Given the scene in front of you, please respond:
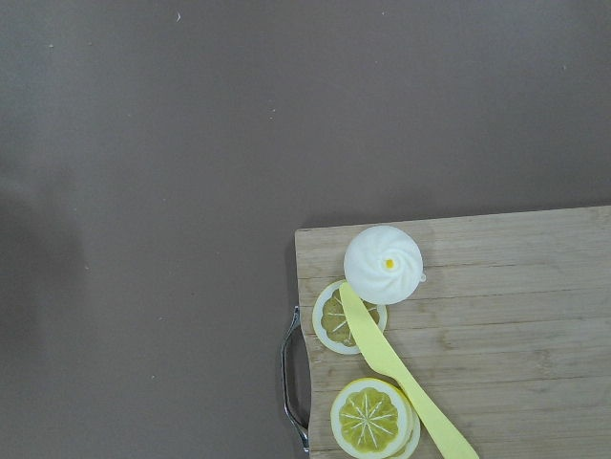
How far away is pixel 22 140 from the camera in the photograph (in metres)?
0.393

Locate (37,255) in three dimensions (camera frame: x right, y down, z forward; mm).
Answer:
(-232, 20, 383)

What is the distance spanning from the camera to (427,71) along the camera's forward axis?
38.2 centimetres

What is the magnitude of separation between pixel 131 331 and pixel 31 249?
11.4 centimetres

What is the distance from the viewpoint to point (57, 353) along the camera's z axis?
0.373 m

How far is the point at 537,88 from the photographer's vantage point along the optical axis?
37.6cm

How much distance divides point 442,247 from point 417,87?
0.139 m

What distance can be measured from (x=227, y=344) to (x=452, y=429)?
0.615 feet

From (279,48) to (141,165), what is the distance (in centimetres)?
15.8

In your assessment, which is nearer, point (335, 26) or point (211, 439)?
point (211, 439)

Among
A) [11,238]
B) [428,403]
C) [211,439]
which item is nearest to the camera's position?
[428,403]

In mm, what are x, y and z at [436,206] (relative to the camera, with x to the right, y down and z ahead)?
(109, -22, 370)

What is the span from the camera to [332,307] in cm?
34.9

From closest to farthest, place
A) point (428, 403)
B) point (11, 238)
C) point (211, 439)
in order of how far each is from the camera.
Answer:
1. point (428, 403)
2. point (211, 439)
3. point (11, 238)

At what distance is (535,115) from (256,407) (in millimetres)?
336

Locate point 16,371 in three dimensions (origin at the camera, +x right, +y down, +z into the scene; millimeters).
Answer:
(-244, 118, 373)

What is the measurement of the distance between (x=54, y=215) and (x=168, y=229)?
10.1 centimetres

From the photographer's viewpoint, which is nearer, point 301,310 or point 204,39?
point 301,310

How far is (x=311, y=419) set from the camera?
13.71 inches

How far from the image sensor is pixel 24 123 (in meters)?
0.395

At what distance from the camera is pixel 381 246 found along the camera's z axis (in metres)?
0.321

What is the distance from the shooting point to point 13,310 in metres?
0.379

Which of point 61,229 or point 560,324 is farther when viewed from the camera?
point 61,229
